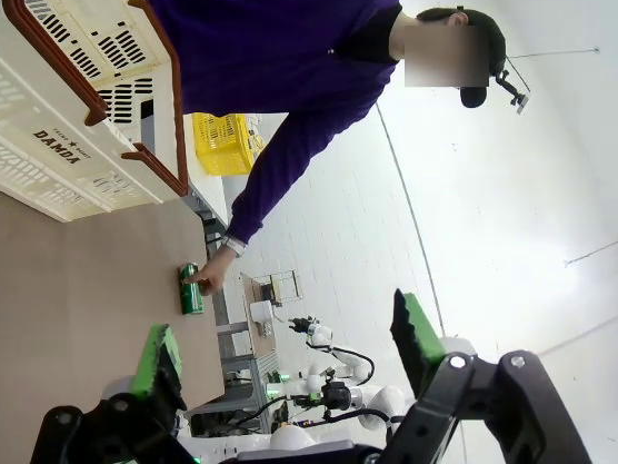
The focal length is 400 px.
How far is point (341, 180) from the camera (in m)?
4.378
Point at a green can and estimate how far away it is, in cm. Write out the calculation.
Pixel: (191, 299)
Edges: (187, 264), (193, 313)
Span in the image = √((193 − 187)² + (313 − 264)²) = 49 px
Real span ≈ 13.6 cm
Distance from the camera = focal length × real span / span in the image = 400 × 13.6 / 49 = 111.0 cm
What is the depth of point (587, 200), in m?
3.533
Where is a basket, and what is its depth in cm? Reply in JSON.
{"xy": [11, 7], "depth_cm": 20.5}
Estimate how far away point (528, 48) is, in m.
4.069
